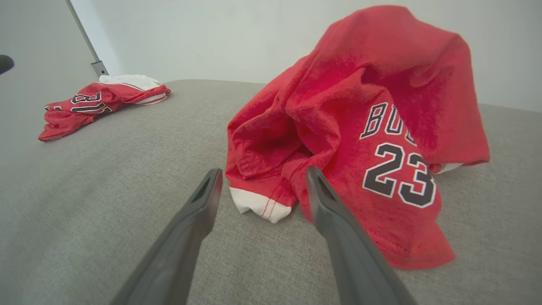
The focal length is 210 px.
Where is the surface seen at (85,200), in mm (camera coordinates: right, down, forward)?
(-209, 35, 224)

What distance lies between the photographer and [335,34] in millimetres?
128

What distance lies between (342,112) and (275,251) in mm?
107

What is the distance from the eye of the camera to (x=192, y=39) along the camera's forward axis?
67.9cm

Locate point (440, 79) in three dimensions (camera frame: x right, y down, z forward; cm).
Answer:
(11.6, -6.2, 13.9)

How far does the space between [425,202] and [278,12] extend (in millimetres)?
577

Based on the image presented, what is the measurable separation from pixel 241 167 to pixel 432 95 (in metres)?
0.15

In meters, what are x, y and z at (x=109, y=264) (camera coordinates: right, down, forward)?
(-0.134, 0.078, 0.164)

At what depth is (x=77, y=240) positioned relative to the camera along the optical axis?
18.7cm

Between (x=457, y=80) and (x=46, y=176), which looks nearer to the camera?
(x=457, y=80)

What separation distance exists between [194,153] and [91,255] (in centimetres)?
13.6

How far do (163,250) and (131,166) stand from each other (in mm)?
235

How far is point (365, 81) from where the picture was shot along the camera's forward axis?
0.14 metres

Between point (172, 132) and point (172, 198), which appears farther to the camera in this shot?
point (172, 132)

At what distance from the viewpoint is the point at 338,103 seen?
0.427ft

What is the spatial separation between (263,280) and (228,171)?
9.7 centimetres

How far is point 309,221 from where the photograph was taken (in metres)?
0.16

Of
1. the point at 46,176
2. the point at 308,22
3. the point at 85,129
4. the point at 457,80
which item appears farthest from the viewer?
the point at 308,22

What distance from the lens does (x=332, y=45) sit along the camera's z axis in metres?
0.13

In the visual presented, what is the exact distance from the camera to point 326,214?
84 millimetres

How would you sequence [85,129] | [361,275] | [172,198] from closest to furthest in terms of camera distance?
1. [361,275]
2. [172,198]
3. [85,129]

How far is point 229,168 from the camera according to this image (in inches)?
7.61

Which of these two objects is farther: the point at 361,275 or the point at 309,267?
the point at 309,267
